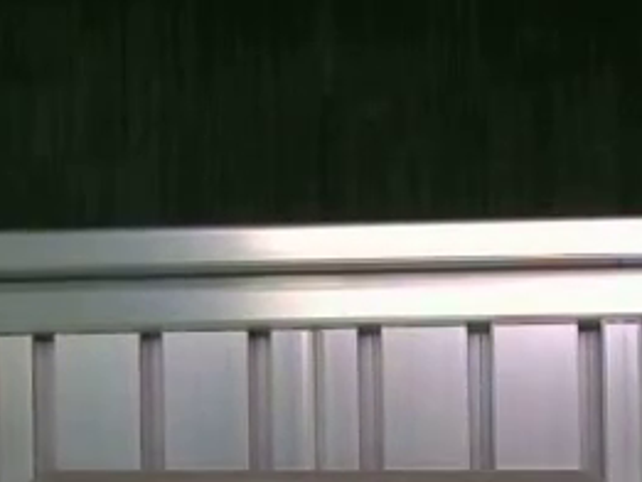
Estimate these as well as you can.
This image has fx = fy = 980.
<question>What is the distance between the camera and the surface at 40,97? Use centimeters.</question>
<answer>approx. 128.6 centimeters</answer>
<question>depth from camera for the surface at 289,183
Use centimeters.</question>
<answer>approx. 121.4 centimeters</answer>
<question>What's the z-distance of the surface at 480,109 from the camera? Use centimeters.</question>
<answer>approx. 118.4 centimeters</answer>
<question>How far away from the viewer does the surface at 517,129 sit? Use centimeters.</question>
<answer>approx. 117.3 centimeters</answer>
